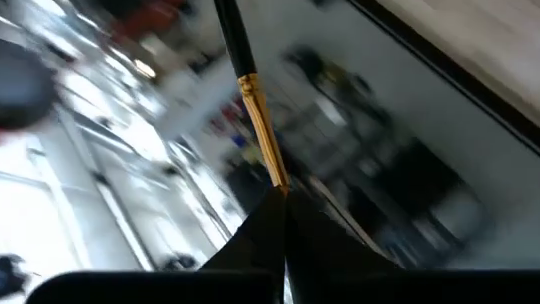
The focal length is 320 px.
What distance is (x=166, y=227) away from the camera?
3622 millimetres

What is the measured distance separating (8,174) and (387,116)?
3.238 metres

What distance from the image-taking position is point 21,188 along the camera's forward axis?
2.597m

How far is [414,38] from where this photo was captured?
44.3cm

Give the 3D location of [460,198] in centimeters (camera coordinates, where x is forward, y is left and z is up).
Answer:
(264.5, -150.8, -36.9)

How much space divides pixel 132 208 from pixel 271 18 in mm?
2525

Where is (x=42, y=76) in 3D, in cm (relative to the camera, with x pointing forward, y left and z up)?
(37.6, 27.7, 9.2)

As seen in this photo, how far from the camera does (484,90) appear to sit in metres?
0.406

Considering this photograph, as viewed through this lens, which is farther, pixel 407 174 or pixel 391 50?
pixel 407 174

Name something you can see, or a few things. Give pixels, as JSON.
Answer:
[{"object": "dark handle", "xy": [226, 24]}]

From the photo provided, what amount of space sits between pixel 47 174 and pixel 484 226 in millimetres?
3797

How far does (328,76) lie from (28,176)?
2899 millimetres

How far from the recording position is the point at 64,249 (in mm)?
2557

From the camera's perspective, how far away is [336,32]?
99.59 inches

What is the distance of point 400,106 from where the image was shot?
2499 millimetres

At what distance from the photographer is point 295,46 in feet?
11.277

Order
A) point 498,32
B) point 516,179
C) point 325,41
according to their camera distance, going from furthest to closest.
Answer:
point 325,41, point 516,179, point 498,32

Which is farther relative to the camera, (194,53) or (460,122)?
(194,53)
